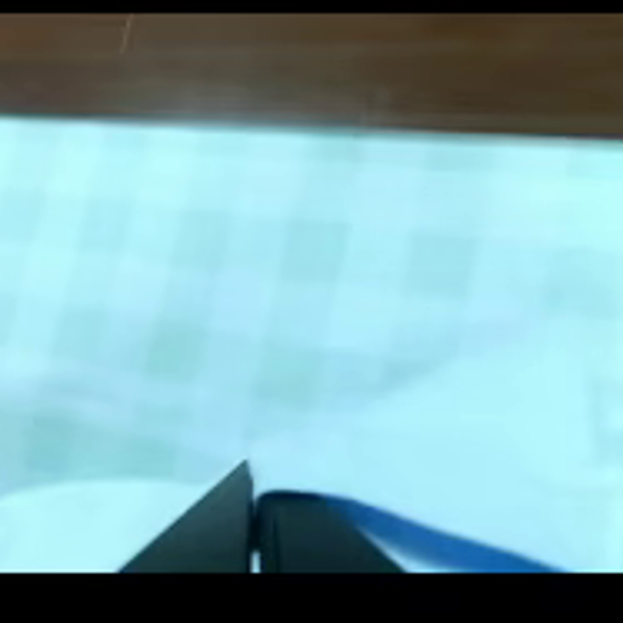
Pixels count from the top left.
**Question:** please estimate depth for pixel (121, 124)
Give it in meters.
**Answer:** 0.532 meters

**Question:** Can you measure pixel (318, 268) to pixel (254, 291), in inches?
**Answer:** 1.7 inches

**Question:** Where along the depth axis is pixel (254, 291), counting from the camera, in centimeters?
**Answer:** 46.6 centimeters

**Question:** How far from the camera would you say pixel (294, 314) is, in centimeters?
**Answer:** 45.4 centimeters

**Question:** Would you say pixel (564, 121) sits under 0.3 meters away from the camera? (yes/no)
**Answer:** no

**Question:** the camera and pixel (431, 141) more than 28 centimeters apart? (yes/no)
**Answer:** yes

